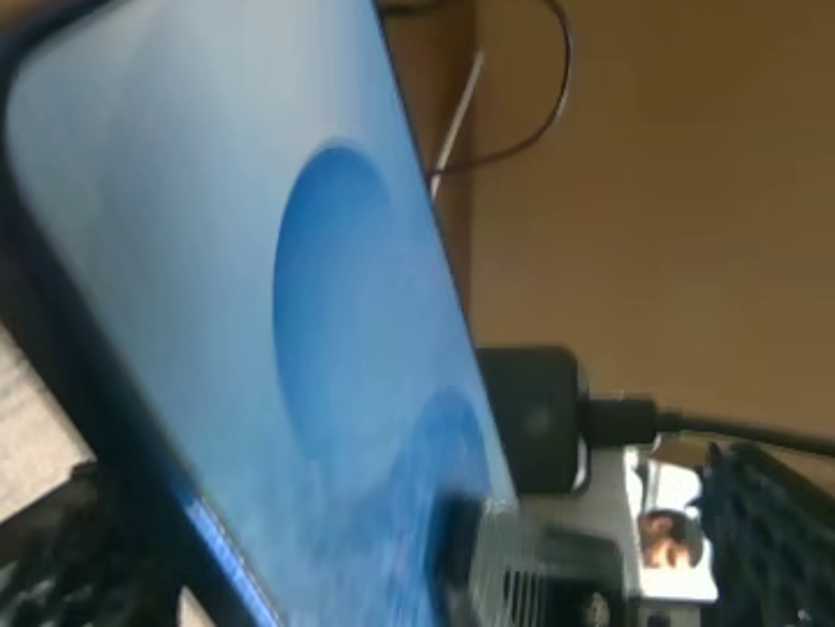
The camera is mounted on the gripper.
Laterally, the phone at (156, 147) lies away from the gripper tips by 0.9 inches to the left.
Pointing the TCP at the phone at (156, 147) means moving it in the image up.
